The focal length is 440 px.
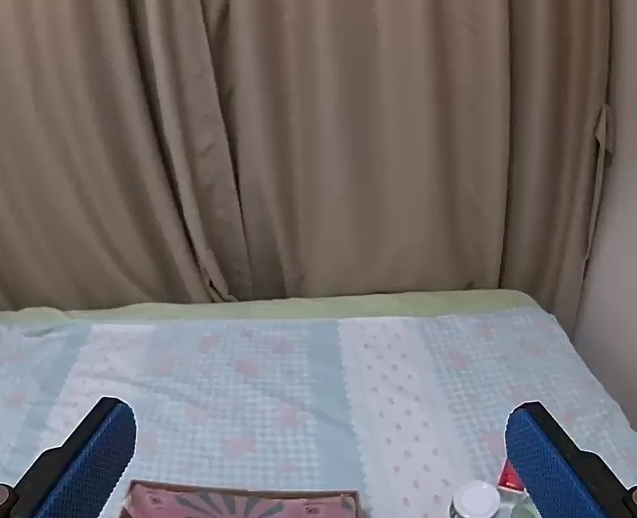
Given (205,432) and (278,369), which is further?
(278,369)

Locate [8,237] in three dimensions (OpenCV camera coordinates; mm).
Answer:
(-776, -66, 906)

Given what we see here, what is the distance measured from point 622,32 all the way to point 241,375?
1.11 meters

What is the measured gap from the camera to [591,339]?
92.1cm

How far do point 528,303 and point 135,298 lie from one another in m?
0.98

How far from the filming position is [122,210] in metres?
0.91

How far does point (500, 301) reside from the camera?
3.393 feet

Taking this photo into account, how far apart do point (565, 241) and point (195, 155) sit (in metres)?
0.88

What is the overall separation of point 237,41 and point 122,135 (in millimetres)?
317

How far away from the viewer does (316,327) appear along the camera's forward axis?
0.93 m

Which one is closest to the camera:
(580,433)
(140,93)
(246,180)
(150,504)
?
(150,504)

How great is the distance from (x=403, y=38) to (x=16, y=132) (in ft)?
2.87

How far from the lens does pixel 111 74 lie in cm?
79.6

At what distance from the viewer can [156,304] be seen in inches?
39.10

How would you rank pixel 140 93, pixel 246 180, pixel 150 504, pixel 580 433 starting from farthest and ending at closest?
pixel 246 180, pixel 140 93, pixel 580 433, pixel 150 504

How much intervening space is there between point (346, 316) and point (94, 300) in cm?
61.9

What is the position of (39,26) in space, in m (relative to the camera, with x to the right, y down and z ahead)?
(-0.611, -0.520, 0.725)

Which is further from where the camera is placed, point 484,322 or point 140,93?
point 484,322

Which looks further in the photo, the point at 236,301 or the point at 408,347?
the point at 236,301

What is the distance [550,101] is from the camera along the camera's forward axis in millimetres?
831

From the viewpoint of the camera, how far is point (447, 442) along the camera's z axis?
65.4 cm

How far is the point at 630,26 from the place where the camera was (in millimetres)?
688

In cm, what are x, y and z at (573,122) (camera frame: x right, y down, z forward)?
(57.3, -31.8, 84.3)
